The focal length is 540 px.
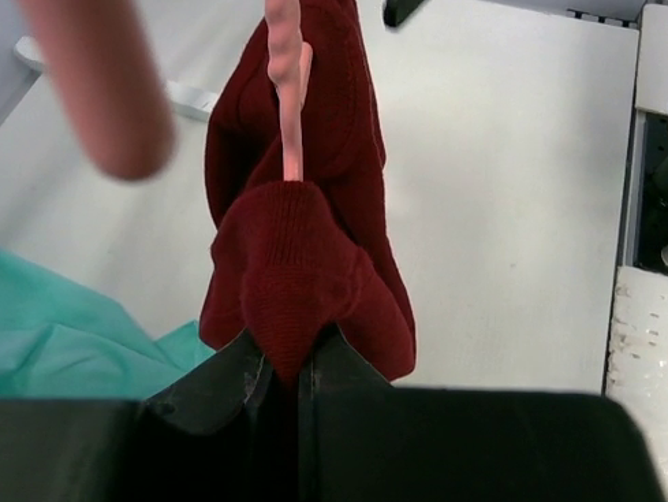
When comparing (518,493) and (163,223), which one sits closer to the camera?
(518,493)

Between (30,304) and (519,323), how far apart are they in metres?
0.466

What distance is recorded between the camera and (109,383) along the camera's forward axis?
45.2 cm

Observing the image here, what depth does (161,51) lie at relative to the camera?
0.674 m

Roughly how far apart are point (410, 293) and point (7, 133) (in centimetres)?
50.8

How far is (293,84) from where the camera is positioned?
0.123 meters

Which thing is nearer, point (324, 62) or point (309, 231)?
point (309, 231)

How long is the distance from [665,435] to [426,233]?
0.877 ft

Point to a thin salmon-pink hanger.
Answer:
(284, 34)

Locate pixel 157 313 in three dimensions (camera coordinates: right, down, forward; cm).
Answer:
(-17.0, 6.0, 50.8)

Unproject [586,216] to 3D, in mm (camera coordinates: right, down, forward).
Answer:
(257, -35, 550)

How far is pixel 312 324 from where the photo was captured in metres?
0.108

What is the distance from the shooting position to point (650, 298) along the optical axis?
1.658 ft

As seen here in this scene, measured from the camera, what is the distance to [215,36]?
0.684 metres

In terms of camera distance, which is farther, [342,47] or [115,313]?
[115,313]

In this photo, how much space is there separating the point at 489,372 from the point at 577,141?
28.7 cm

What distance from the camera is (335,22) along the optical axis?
15.7cm

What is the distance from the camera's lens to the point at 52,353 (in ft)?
1.496
